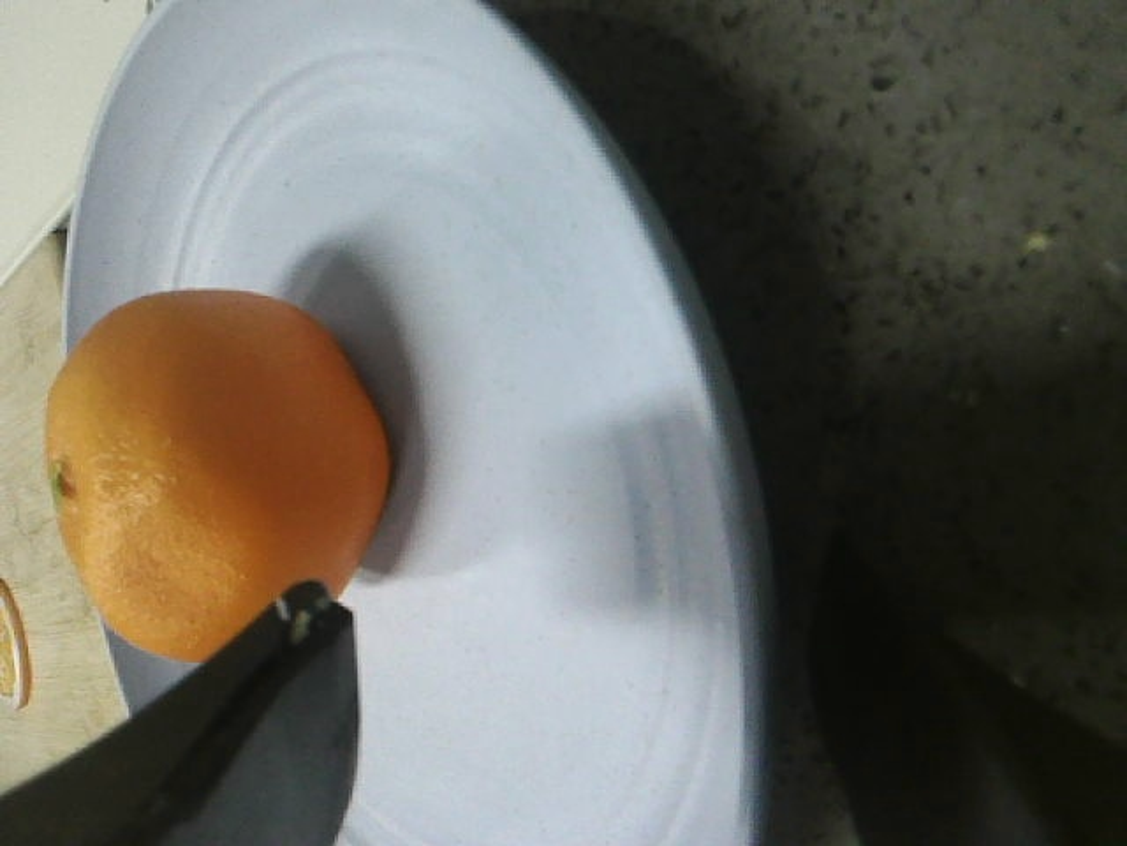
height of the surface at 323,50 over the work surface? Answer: 16 millimeters.
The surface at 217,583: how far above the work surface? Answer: 44 millimeters.
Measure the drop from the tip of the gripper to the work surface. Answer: 33 millimeters.
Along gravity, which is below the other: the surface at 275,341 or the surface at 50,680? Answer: The surface at 50,680.
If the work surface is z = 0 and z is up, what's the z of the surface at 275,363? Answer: 29 millimeters.
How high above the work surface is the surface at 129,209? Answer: 18 millimeters.
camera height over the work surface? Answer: 120 millimeters.
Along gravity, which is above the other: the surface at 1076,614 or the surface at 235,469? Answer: The surface at 235,469.
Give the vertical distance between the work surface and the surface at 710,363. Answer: 28 millimeters.
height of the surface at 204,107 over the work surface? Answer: 16 millimeters.
